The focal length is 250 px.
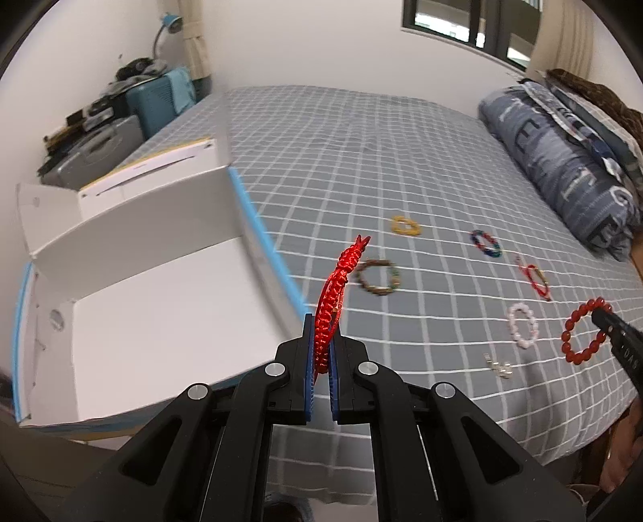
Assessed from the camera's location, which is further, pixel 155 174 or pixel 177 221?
pixel 155 174

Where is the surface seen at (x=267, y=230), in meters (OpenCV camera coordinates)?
(-0.081, -0.051, 0.371)

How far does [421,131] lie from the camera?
77.5 centimetres

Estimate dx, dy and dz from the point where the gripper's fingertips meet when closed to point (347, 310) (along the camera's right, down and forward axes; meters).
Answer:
(0.033, 0.020, 0.158)

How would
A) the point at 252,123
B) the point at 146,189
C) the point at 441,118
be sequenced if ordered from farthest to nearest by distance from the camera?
the point at 441,118 > the point at 252,123 > the point at 146,189

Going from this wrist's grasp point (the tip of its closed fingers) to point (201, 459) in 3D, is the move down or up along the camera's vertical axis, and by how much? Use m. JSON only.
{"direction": "down", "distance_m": 0.017}

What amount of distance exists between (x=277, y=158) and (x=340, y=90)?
70.5cm

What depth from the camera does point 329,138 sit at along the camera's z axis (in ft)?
2.197

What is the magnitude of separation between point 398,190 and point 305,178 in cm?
19.6

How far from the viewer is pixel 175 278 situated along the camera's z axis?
11.79 inches

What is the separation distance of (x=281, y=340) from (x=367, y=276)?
138mm

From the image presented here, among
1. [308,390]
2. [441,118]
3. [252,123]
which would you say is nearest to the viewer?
[308,390]

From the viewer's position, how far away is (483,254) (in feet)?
1.186

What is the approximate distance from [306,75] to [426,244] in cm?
107.6

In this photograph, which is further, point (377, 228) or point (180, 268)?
point (377, 228)

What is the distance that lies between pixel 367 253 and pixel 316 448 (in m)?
0.258

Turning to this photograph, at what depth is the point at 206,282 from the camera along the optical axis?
299mm

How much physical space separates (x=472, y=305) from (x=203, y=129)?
94.4 cm

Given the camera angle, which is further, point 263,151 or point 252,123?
point 252,123

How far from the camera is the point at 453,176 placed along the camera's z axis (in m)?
0.573

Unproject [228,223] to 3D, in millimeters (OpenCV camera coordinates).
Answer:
(-128, -57, 327)

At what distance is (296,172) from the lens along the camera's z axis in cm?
50.9

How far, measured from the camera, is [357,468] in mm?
169

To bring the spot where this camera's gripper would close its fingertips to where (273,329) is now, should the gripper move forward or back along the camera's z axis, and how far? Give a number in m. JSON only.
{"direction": "forward", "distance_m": 0.137}

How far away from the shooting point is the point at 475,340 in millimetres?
259

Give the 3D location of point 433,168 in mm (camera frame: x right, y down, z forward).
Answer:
(315, -265, 597)

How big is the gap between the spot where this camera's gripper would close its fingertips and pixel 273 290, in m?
0.110
